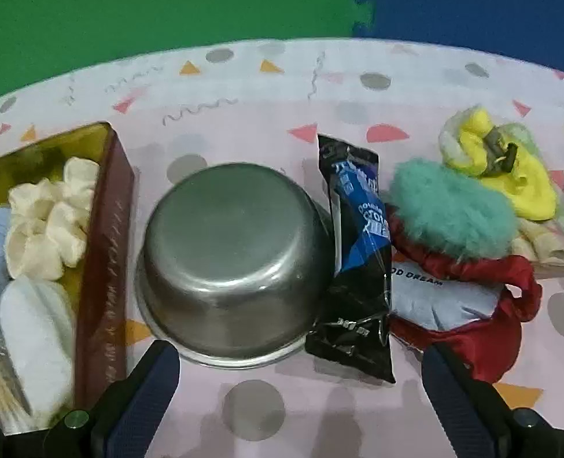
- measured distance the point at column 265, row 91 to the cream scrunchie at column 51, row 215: 0.212 m
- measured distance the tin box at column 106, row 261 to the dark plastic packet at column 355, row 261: 0.134 m
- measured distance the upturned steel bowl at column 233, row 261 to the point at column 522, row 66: 0.457 m
